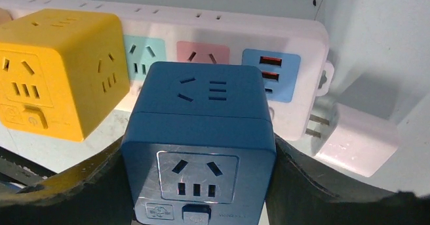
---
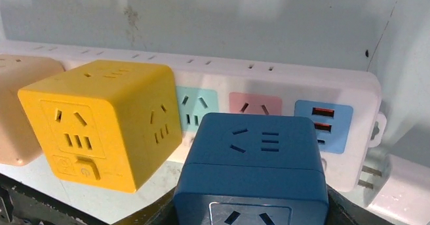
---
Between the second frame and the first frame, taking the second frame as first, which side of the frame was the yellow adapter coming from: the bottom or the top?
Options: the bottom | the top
the bottom
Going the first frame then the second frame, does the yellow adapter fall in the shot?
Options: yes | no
yes
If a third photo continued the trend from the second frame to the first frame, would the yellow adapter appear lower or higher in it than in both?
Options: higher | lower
higher
